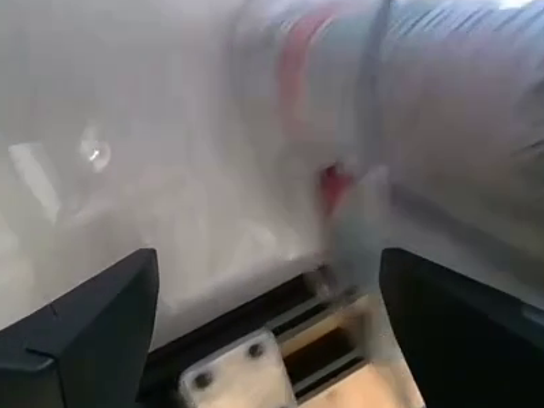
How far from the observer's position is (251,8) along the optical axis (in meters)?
0.193

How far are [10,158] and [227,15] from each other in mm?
109

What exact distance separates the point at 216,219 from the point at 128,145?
0.060 metres

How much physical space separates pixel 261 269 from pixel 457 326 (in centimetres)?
17.9

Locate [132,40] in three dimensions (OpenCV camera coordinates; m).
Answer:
(-0.057, -0.067, 0.174)

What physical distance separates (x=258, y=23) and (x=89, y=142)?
0.297 ft

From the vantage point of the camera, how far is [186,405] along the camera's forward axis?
225 millimetres

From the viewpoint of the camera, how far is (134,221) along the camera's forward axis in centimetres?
20.6

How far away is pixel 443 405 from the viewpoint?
8.5 centimetres

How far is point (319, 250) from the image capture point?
0.884ft

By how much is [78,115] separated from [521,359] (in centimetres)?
16.9

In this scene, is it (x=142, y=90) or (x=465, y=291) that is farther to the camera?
(x=142, y=90)

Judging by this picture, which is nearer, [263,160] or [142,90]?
[142,90]

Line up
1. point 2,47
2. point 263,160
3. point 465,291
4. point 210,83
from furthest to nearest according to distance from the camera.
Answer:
point 263,160
point 210,83
point 2,47
point 465,291

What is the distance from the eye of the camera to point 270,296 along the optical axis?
0.261 meters

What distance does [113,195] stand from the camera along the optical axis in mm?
196

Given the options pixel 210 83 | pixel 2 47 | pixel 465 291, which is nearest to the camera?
pixel 465 291

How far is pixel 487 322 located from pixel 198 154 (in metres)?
0.157

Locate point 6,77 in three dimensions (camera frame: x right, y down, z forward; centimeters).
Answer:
(-10.1, -4.8, 15.7)

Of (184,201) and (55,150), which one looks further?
(184,201)

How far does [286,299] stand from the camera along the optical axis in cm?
26.2

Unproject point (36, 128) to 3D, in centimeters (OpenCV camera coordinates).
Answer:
(-9.5, -3.0, 17.0)

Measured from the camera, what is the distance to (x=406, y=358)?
9.8 cm
